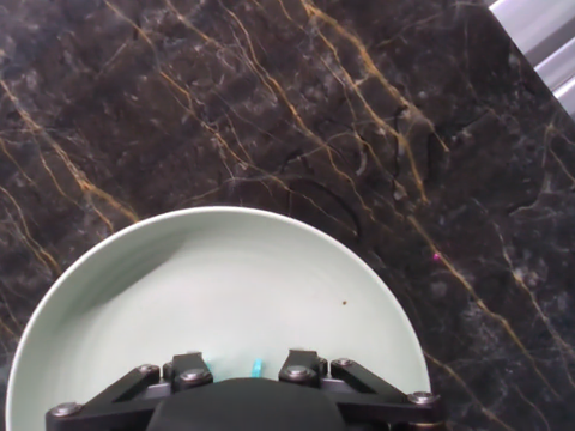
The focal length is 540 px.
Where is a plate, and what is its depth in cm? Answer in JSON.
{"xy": [223, 281], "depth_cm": 27.6}
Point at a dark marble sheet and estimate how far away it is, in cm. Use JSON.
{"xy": [77, 115], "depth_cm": 27.5}
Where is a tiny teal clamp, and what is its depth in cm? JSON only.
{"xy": [258, 360], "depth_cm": 27.8}
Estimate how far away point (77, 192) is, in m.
0.28
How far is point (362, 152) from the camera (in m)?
0.28
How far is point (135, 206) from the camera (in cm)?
27.8
